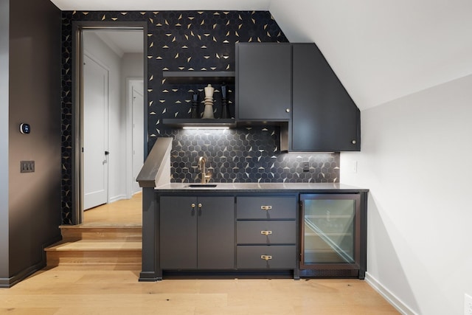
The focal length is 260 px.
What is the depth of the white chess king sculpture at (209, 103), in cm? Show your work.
Opposite edges: (208, 84), (208, 118)
True size: about 38.3 cm
Size in the image = 118 - 84 = 34 px
Depth = focal length * true size / size in the image = 260 * 38.3 / 34 = 292.9 cm
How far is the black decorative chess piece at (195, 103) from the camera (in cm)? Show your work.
Opposite edges: (195, 92), (194, 118)
True size: about 28.7 cm
Size in the image = sqrt((195 - 194)^2 + (118 - 92)^2) = 26 px
Depth = focal length * true size / size in the image = 260 * 28.7 / 26 = 287.0 cm
